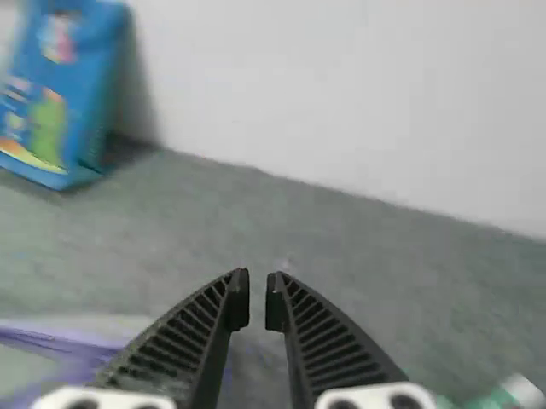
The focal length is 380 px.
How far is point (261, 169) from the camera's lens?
56.9 centimetres

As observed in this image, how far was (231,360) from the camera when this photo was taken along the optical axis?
0.33m

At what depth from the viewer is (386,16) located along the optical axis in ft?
1.28

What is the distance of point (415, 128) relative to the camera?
17.18 inches

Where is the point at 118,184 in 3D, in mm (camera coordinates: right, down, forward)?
(-235, -30, 554)

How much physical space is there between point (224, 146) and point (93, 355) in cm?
33.5

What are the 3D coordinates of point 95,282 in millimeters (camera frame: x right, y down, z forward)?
(-196, 82, 408)

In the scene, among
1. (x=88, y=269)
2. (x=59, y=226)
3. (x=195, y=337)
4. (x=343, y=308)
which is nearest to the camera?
(x=195, y=337)

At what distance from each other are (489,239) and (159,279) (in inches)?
14.59

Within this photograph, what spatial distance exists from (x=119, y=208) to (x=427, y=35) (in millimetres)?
417

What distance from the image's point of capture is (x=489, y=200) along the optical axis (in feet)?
1.46

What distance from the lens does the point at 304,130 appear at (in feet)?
1.65

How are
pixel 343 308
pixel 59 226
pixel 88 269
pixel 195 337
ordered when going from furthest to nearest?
pixel 59 226 > pixel 88 269 > pixel 343 308 > pixel 195 337

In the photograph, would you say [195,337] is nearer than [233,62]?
Yes

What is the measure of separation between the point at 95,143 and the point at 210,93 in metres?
0.18

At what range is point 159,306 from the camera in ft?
1.25

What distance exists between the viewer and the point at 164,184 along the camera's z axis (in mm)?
550

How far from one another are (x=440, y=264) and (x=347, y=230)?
0.354 ft

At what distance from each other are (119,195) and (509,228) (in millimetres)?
499

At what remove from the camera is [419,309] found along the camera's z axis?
0.37m

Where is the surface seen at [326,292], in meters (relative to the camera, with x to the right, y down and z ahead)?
(0.045, 0.089, 0.388)

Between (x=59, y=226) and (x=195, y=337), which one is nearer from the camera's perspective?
(x=195, y=337)

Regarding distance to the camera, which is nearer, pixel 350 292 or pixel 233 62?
pixel 350 292
